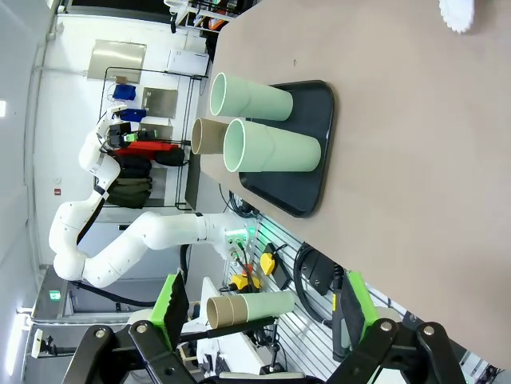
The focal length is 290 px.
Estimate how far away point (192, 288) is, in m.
4.281
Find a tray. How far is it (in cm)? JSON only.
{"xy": [293, 191], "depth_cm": 58.7}
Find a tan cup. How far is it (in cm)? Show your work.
Pixel: (208, 134)
Edges: (205, 153), (211, 120)
Size in pixels = √((211 - 205)² + (153 - 120)²) = 34 px
Real size ≈ 7.7 cm
Depth = focal length · real size / size in pixels = 290 · 7.7 / 34 = 65.7 cm
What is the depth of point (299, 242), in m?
0.808
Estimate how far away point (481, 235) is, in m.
0.257
